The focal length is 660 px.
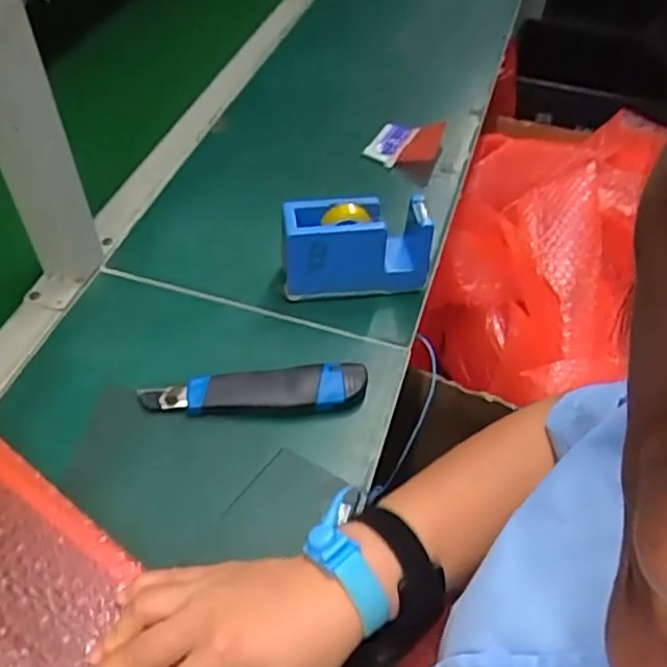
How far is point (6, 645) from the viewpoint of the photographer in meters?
0.391

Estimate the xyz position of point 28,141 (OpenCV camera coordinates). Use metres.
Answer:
(-0.236, -0.149, 0.513)

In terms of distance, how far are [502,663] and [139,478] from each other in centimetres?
31.6

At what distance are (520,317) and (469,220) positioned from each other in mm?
197

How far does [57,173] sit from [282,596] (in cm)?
39.5

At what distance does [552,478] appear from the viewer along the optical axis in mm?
354

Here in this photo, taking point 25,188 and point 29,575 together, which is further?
point 25,188

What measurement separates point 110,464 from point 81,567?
10.0cm

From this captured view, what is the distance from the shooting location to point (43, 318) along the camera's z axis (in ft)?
1.921

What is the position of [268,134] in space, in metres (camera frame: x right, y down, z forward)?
(-0.091, -0.279, 0.931)

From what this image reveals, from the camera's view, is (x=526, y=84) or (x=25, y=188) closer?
(x=25, y=188)

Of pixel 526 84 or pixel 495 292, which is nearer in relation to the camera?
pixel 495 292

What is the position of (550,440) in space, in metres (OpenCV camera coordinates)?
(0.151, 0.074, 0.461)

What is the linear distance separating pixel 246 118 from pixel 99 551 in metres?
0.621

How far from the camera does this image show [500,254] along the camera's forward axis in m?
0.885

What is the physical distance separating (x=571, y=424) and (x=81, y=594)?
0.333 m

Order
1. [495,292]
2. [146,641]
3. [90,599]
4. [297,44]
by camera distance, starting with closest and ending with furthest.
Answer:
[146,641] < [90,599] < [495,292] < [297,44]

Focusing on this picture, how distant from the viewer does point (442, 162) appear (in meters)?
0.765

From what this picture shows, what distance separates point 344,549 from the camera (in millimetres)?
389

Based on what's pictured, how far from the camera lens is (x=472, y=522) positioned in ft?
1.409

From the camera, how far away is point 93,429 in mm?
511

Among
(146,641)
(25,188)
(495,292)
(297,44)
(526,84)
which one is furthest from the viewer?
(526,84)

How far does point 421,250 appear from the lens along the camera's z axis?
1.990 feet
